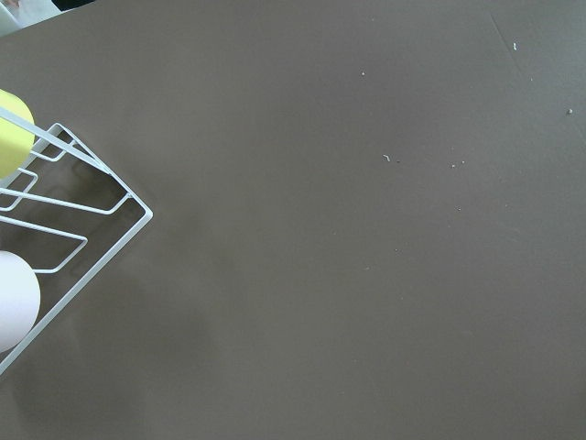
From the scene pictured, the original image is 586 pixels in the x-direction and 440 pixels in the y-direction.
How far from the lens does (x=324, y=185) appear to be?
0.405 m

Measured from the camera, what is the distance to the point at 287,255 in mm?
398

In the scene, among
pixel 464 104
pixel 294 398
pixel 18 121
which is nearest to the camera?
pixel 18 121

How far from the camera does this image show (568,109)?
39.8 cm

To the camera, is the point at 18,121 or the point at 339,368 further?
the point at 339,368

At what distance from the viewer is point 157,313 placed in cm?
39.9

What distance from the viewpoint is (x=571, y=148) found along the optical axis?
15.48 inches

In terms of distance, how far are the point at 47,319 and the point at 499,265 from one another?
0.420 metres

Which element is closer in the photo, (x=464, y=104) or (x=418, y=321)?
(x=418, y=321)

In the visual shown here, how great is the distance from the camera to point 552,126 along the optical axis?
39.7 centimetres

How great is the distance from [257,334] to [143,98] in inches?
10.23

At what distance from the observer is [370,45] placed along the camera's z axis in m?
0.422

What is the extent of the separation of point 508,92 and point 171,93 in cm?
32.8

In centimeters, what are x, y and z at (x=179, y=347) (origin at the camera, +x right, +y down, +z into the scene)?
(-10.5, 11.6, 39.3)

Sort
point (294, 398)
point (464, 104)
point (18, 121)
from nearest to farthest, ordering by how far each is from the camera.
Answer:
point (18, 121)
point (294, 398)
point (464, 104)

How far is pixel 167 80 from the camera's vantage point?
0.432 m

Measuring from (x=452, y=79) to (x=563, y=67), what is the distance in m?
0.105

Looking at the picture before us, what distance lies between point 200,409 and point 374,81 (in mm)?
348

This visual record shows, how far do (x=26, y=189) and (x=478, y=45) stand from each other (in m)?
0.465

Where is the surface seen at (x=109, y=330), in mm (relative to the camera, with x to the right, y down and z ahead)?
(-173, 101, 400)

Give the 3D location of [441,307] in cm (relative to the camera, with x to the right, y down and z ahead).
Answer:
(13.3, 7.6, 38.1)

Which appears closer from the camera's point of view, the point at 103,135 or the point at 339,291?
the point at 339,291

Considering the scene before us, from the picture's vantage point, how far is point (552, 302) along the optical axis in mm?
375
